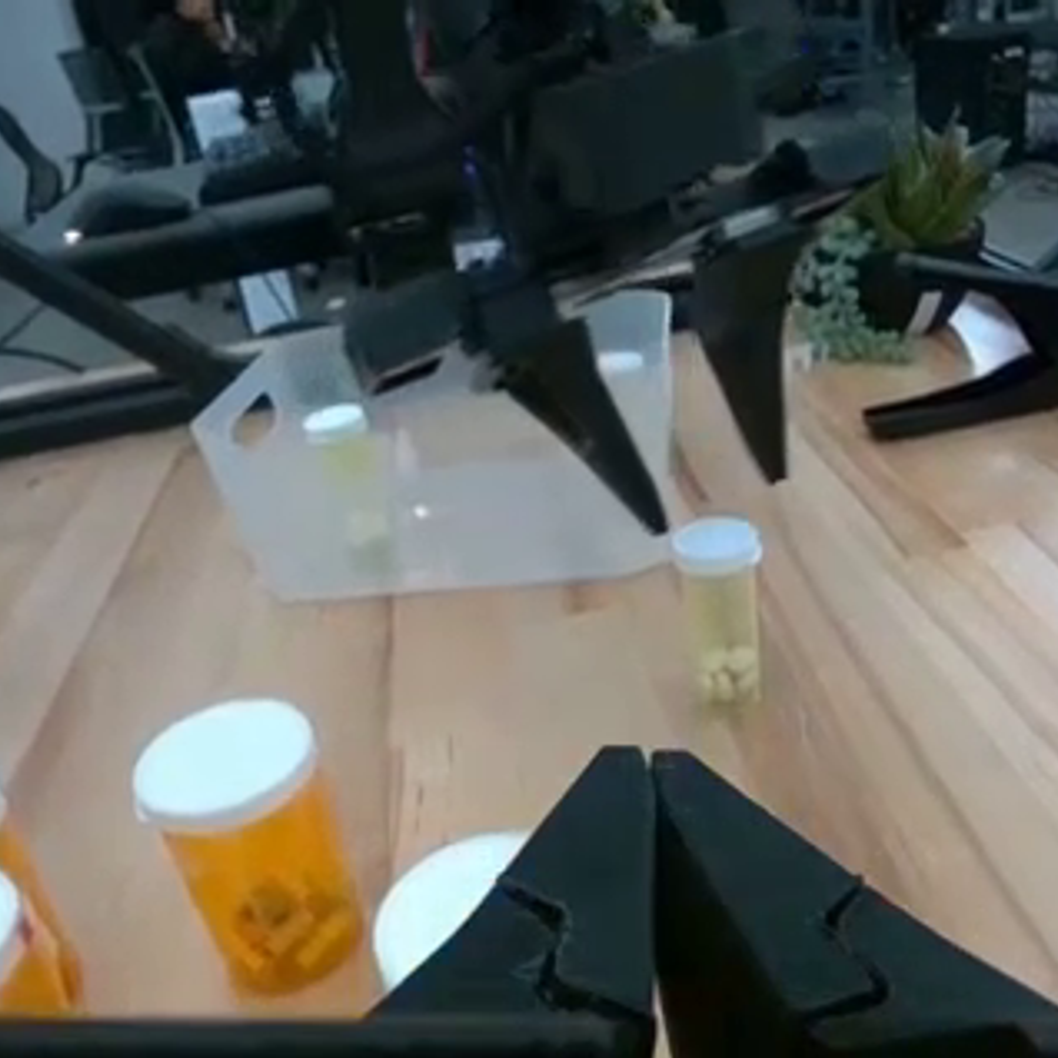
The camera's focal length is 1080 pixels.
- What would you say the width of the white-capped amber medicine bottle located at [234, 800] is? A rough figure will do.
- 40 millimeters.
- Quick question, how long is the white-capped amber medicine bottle located at [234, 800]? A rough figure will do.
- 77 millimeters.
